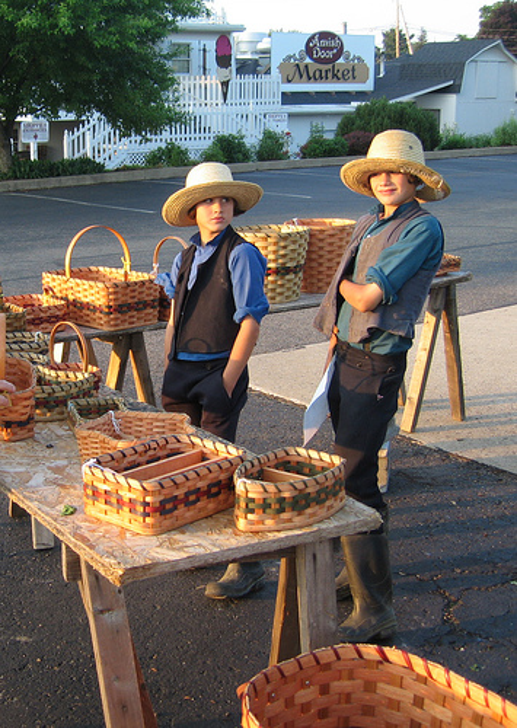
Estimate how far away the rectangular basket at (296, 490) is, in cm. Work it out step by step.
Opposite edges: (234, 491), (345, 492)
Actual size ≈ 29.9 cm
Apparent size = √((345 − 234)² + (492 − 491)²) = 111 px
Focal length ≈ 900 px
Depth = focal length × actual size ÷ apparent size = 900 × 29.9 ÷ 111 = 242.4 cm
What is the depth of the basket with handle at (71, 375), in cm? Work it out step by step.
Opposite edges: (63, 321), (63, 420)
Actual size ≈ 37.2 cm
Apparent size = 420 − 321 = 99 px
Depth = focal length × actual size ÷ apparent size = 900 × 37.2 ÷ 99 = 338.2 cm
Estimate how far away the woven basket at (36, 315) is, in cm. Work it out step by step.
Opposite edges: (6, 302), (65, 303)
Actual size ≈ 29.9 cm
Apparent size = √((65 − 6)² + (303 − 302)²) = 59 px
Depth = focal length × actual size ÷ apparent size = 900 × 29.9 ÷ 59 = 456.1 cm
